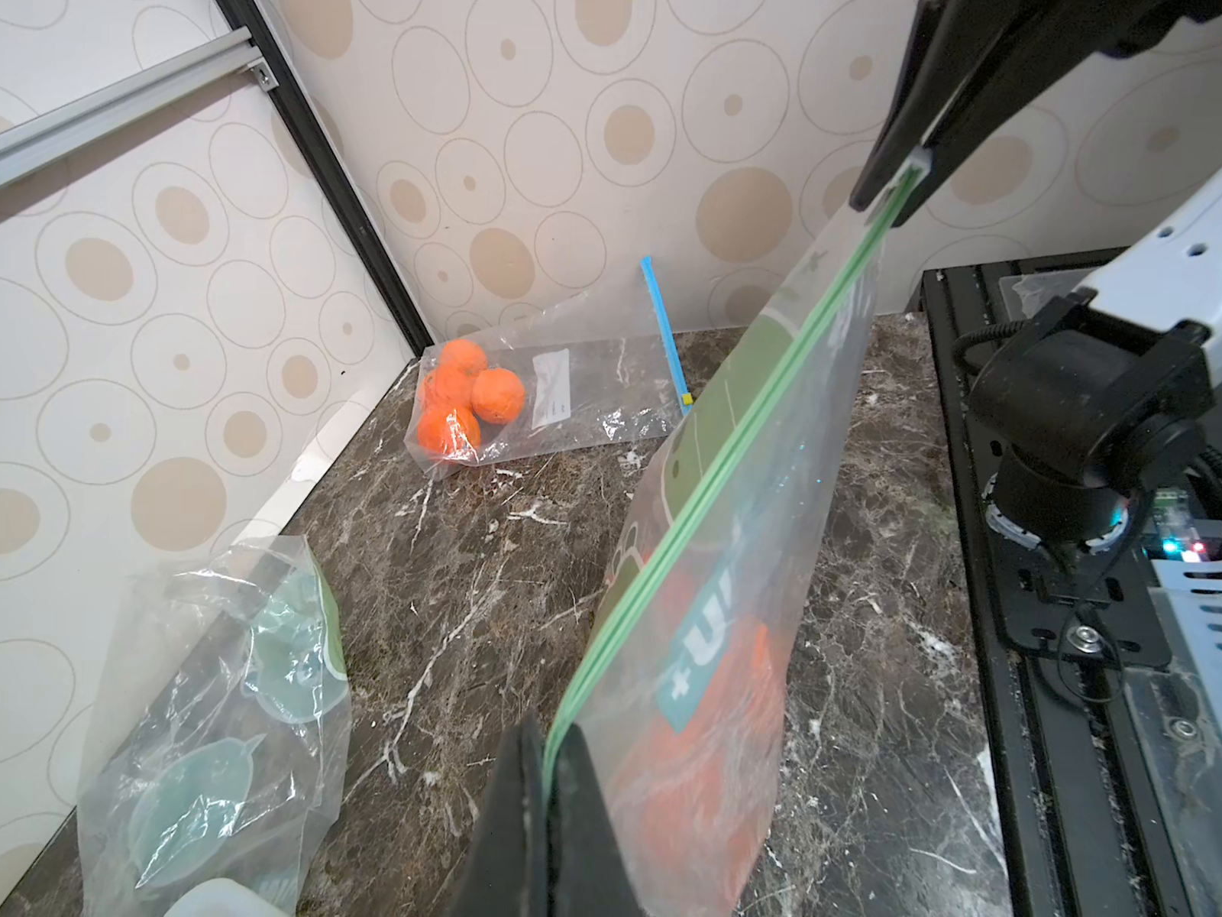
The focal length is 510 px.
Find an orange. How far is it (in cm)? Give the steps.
Pixel: (497, 396)
Opposite edges: (472, 389), (525, 403)
Apparent size = √((525 - 472)² + (403 - 389)²) = 55 px
Physical size ≈ 6.6 cm
Depth = focal length × physical size / apparent size = 510 × 6.6 / 55 = 61.2 cm
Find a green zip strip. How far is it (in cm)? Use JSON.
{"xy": [589, 679], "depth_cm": 9.2}
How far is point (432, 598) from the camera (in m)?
0.506
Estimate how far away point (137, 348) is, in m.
0.569
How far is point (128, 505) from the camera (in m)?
0.569
